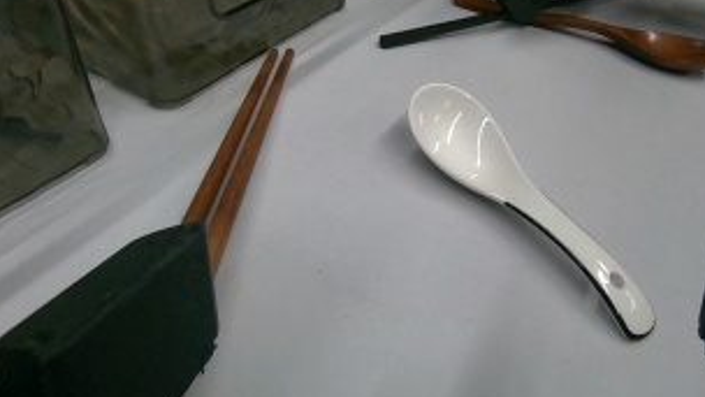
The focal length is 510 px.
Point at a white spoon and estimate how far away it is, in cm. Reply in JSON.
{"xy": [462, 142], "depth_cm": 22.0}
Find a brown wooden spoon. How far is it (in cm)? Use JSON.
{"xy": [678, 52], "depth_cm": 31.7}
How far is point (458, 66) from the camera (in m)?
0.291
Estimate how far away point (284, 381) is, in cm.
15.0
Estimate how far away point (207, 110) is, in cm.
23.0
